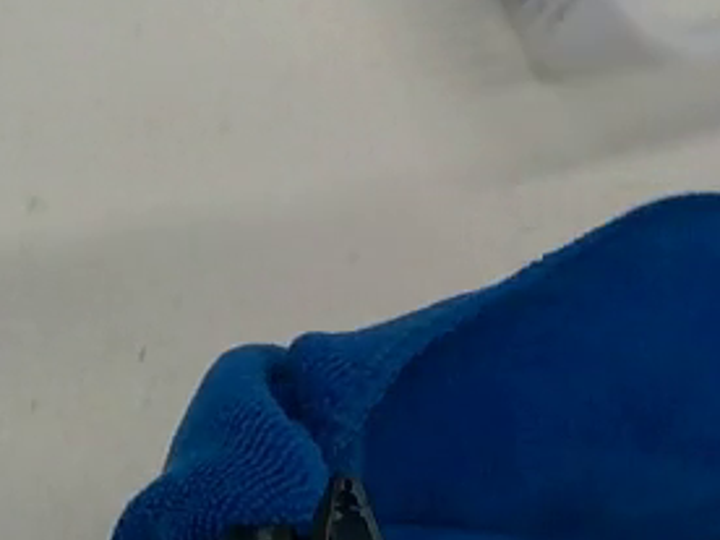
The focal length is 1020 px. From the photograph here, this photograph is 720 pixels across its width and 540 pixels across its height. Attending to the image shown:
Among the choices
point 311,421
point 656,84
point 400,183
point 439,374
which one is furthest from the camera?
point 656,84

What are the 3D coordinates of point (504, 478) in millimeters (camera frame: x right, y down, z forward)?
(27, 39, 188)

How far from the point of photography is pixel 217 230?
0.417 meters

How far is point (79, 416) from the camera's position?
373 millimetres

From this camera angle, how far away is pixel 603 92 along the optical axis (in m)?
0.524

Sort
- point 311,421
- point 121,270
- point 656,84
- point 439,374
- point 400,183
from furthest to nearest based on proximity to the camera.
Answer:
point 656,84, point 400,183, point 121,270, point 439,374, point 311,421

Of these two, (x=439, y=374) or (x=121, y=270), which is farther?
(x=121, y=270)

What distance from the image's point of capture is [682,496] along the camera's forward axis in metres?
0.206

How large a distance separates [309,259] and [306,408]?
28.9 centimetres

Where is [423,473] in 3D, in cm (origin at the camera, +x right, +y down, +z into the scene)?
(1.1, 3.6, 17.9)

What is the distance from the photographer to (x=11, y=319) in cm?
37.4

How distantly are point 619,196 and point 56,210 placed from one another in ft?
0.893

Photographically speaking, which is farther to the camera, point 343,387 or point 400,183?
point 400,183

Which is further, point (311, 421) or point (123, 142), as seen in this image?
point (123, 142)

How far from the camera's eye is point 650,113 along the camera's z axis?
0.532 metres

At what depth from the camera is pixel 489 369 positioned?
0.596 ft

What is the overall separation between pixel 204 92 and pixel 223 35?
0.097 feet

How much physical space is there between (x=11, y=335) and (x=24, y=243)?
3.6 centimetres

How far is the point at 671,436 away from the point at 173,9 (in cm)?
31.1

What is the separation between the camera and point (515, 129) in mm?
494

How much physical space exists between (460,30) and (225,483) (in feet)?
1.323

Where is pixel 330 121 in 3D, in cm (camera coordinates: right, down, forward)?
(-1.3, -6.5, 45.4)

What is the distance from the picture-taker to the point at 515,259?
1.549ft
